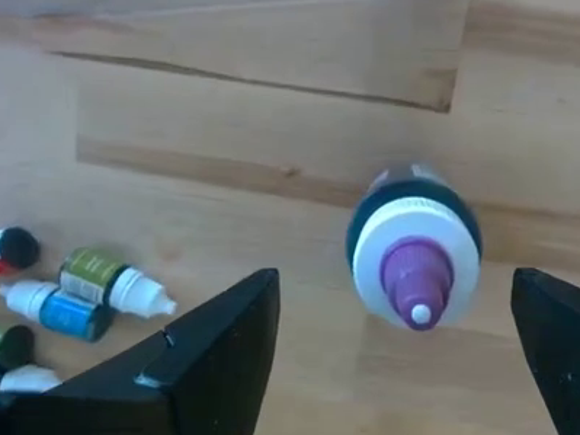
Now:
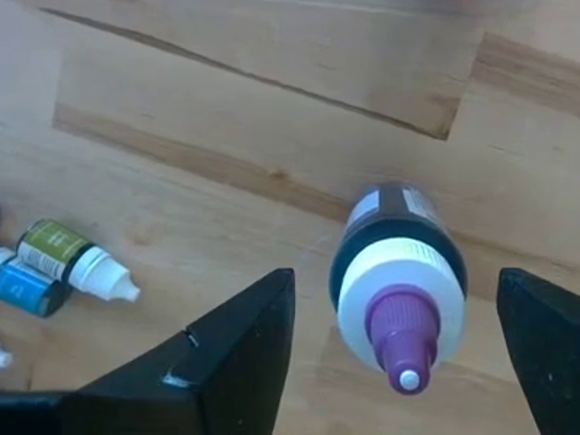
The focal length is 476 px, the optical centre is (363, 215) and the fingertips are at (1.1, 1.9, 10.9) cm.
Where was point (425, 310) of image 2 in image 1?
[436, 257]
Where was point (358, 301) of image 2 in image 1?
[370, 260]
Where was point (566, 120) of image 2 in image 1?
[564, 70]
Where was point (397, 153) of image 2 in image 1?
[401, 133]
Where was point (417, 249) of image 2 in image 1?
[424, 204]
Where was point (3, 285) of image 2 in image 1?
[51, 316]
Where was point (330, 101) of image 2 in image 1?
[328, 92]
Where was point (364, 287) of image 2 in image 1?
[374, 244]
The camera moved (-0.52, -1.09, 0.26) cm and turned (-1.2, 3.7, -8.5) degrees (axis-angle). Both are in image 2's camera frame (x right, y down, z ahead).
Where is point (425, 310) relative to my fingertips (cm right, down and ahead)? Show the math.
In image 1: (436, 257)
Lens distortion: small
Corrected for the turn = (436, 257) rotated by (1.2, -3.7, 8.5) degrees = (399, 255)
Disparity in y = 255 − 310 = -55 px
Pixels from centre = 255 − 215 = 40 px
Depth = (focal length × move down − pixels from centre × move ahead) / disparity = (476 × (-1.09) − 40 × 0.26) / (-55) = (-518.84 − 10.4) / (-55) = -529.24 / (-55) = 9.6 cm
Right of the camera = (x − centre x) × depth / focal length = (425 − 363) × 9.6 / 476 = 1.3 cm
Down from the camera = (y − centre y) × depth / focal length = (310 − 215) × 9.6 / 476 = 1.9 cm
From the fingertips = (right, down, depth) − fingertips = (1.3, 1.9, 9.6) − (1.1, 1.9, 10.9) = (0.2, 0.0, -1.3) cm
Between the fingers? yes
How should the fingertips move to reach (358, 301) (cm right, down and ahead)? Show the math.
In image 1: (370, 260)
Lens distortion: small
Corrected for the turn = (370, 260) rotated by (1.2, -3.7, 8.5) degrees = (333, 248)
Disparity in y = 248 − 301 = -53 px
Pixels from centre = 248 − 215 = 33 px
Depth = (focal length × move down − pixels from centre × move ahead) / disparity = (476 × (-1.09) − 33 × 0.26) / (-53) = (-518.84 − 8.58) / (-53) = -527.42 / (-53) = 10.0 cm
Right of the camera = (x − centre x) × depth / focal length = (358 − 363) × 10.0 / 476 = -0.1 cm
Down from the camera = (y − centre y) × depth / focal length = (301 − 215) × 10.0 / 476 = 1.8 cm
From the fingertips = (right, down, depth) − fingertips = (-0.1, 1.8, 10.0) − (1.1, 1.9, 10.9) = (-1.2, -0.1, -0.9) cm
Between the fingers? yes
